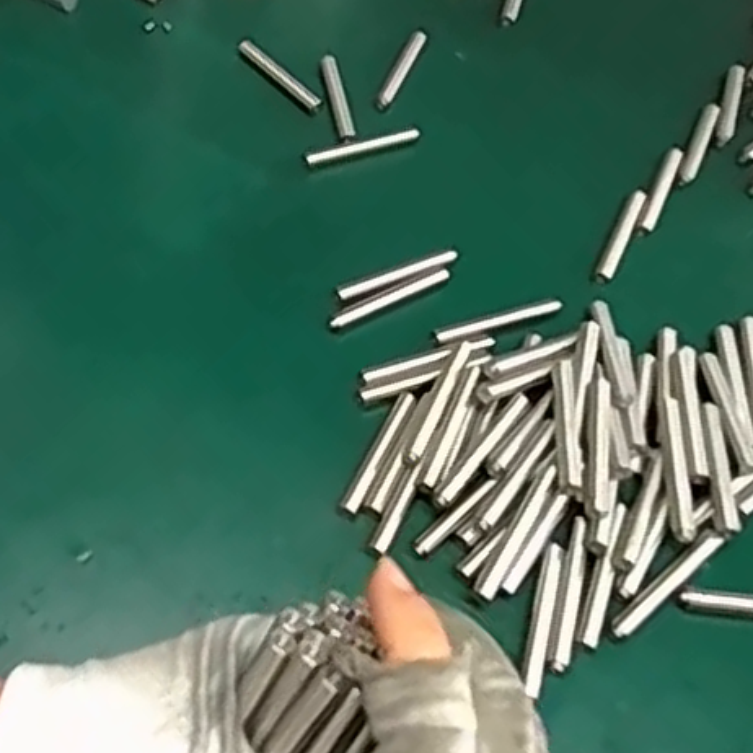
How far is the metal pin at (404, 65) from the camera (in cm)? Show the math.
Edge pixels: (422, 29), (378, 109)
Actual size ~ 4.7 cm
Size in pixels = sqrt((422 - 378)**2 + (109 - 29)**2) = 91 px
Focal length ~ 1010 px
Distance = focal length * actual size / size in pixels = 1010 * 4.7 / 91 = 52.2 cm
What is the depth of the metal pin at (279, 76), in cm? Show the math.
Edge pixels: (239, 43), (318, 109)
Actual size ~ 5.3 cm
Size in pixels = sqrt((318 - 239)**2 + (109 - 43)**2) = 103 px
Distance = focal length * actual size / size in pixels = 1010 * 5.3 / 103 = 52.0 cm
